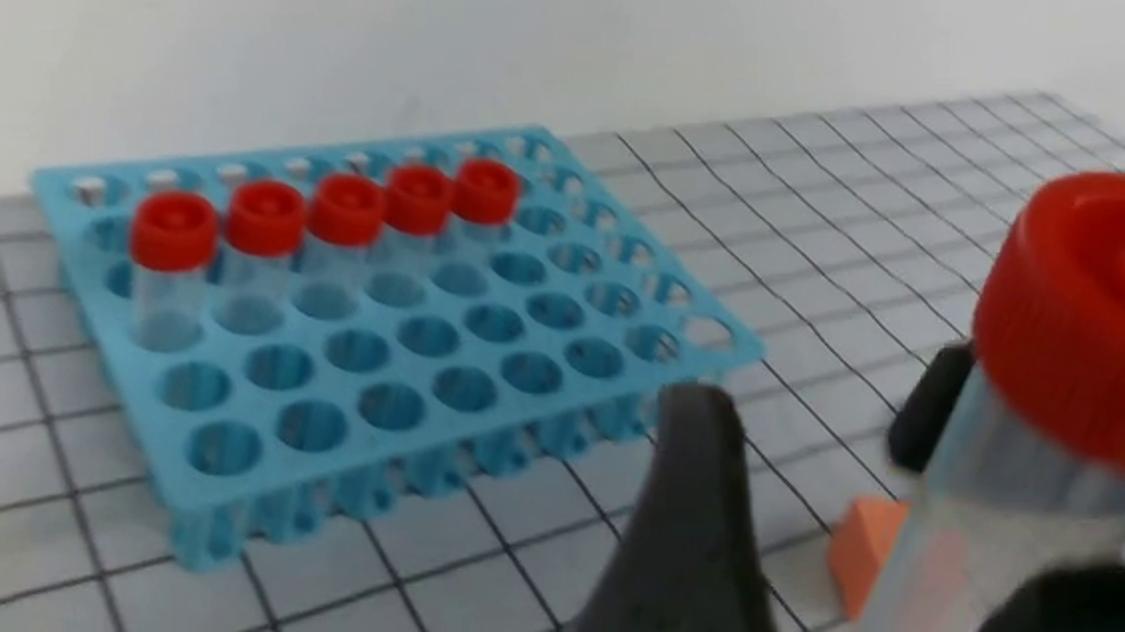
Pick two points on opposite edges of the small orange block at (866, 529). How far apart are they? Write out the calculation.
Real span: about 4.3 cm
Opposite edges: (837, 590), (882, 497)
Apparent span = sqrt((882 - 837)^2 + (590 - 497)^2) = 103 px
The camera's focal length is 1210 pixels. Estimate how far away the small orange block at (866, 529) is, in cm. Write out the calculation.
Distance = focal length * real span / apparent span = 1210 * 4.3 / 103 = 50.5 cm
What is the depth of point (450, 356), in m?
0.492
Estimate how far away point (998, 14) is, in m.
0.949
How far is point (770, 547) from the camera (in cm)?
51.6
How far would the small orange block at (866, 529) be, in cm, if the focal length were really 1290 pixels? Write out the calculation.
Distance = focal length * real span / apparent span = 1290 * 4.3 / 103 = 53.9 cm
